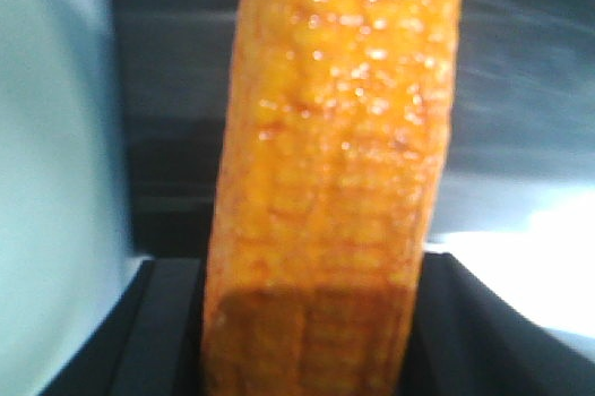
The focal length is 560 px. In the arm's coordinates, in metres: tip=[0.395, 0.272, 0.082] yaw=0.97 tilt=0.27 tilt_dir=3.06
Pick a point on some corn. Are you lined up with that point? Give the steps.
Corn: at (341, 89)
Spot straight below the gripper: (298, 300)
Offset right in the image: about 0.012 m
Offset up in the image: about 0.045 m
Image right, in the arm's axes = (cos(yaw), sin(yaw)) = (cos(0.97), sin(0.97)) = (0.565, 0.825)
Image up, in the arm's axes = (-sin(yaw), cos(yaw)) = (-0.825, 0.565)
Move = offset right * image right + offset up * image up = 0.012 * (0.565, 0.825) + 0.045 * (-0.825, 0.565) = (-0.030, 0.035) m
New position = tip + move = (0.395, 0.272) + (-0.030, 0.035) = (0.365, 0.307) m
Distance to move = sqrt((-0.030)^2 + 0.035^2) = 0.046 m
Lined up (within 0.02 m)? 0.046 >= 0.02, so no
